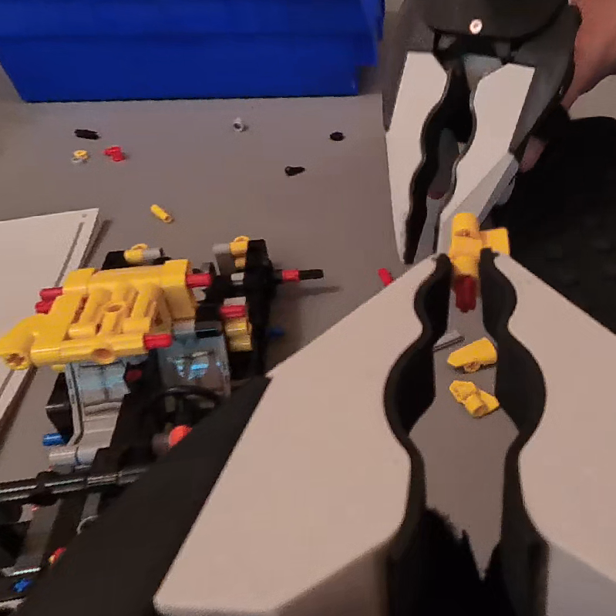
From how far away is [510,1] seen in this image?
270mm

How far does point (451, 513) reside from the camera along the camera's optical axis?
21.8 centimetres

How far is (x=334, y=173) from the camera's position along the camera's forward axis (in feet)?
1.39

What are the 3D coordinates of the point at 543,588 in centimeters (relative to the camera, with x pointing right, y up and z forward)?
(2.7, -3.3, 6.7)

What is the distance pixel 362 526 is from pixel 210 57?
0.50m

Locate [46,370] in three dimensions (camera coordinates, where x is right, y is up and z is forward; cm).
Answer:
(-10.6, -2.8, 31.6)

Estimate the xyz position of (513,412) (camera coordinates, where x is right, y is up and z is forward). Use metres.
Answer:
(0.038, -0.019, 0.107)

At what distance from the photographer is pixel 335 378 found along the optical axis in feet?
0.32

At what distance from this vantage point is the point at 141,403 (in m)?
0.24

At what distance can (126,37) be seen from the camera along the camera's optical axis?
0.52m

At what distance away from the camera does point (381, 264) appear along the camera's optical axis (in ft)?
1.11

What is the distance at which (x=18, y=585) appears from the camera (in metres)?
0.20

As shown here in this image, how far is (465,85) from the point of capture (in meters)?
0.31
